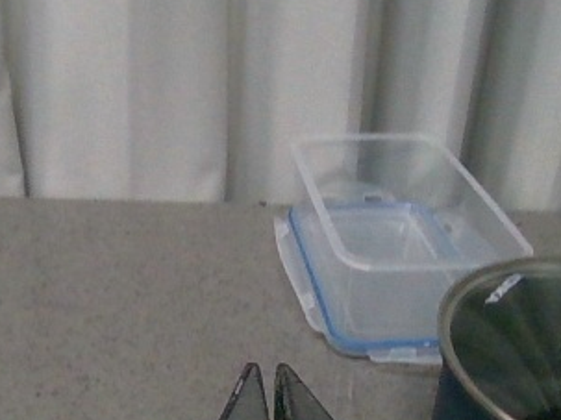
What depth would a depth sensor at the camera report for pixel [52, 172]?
The depth is 671 mm.
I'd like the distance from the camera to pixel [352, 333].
Depth: 501 mm.
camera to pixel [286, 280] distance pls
It's about 588 mm away.
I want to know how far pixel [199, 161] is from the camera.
Approximately 680 mm.
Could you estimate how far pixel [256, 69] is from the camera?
662 mm from the camera.
